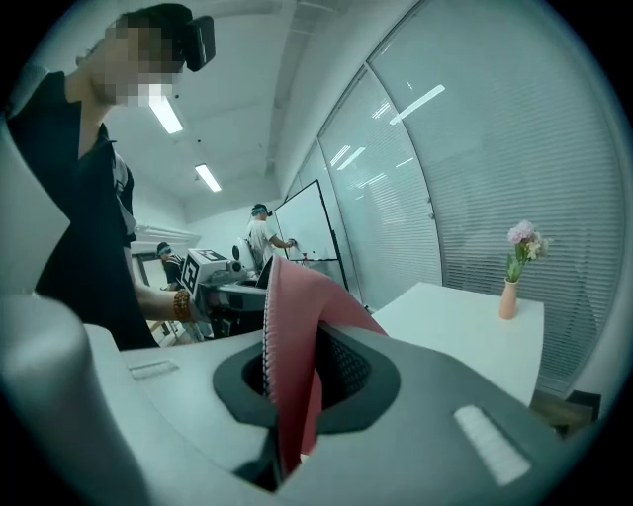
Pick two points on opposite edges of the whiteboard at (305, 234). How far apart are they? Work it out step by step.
Real span ~ 89.7 cm
Opposite edges: (295, 194), (312, 258)
Span in the image = sqrt((312 - 295)**2 + (258 - 194)**2) = 66 px
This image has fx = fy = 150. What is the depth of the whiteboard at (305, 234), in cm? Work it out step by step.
Depth = focal length * real span / span in the image = 150 * 89.7 / 66 = 203.9 cm
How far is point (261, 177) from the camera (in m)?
4.436
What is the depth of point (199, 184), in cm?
338.4
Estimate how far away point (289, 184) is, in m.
3.408
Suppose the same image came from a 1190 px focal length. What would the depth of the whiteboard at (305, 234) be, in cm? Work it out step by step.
Depth = focal length * real span / span in the image = 1190 * 89.7 / 66 = 1617.3 cm
